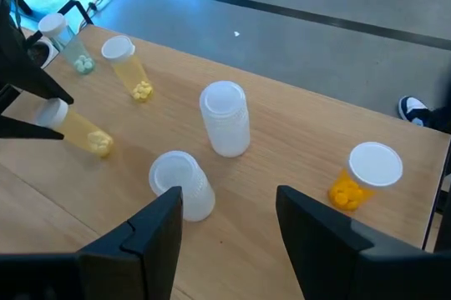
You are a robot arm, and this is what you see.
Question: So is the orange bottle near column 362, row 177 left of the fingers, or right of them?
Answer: Going by the photo, right.

